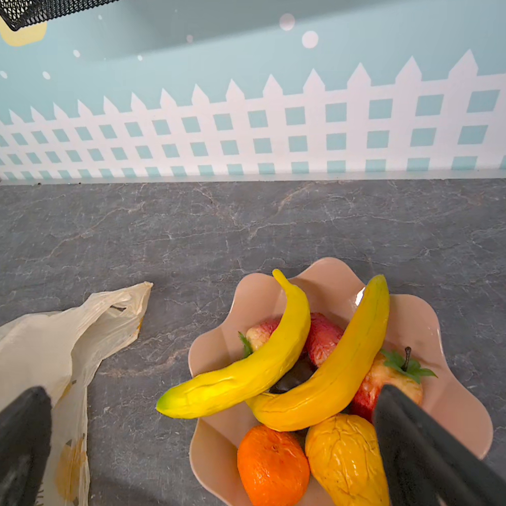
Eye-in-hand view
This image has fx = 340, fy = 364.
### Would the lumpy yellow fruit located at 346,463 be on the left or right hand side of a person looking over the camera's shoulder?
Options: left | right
right

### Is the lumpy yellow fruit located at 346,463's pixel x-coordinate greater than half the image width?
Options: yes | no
yes

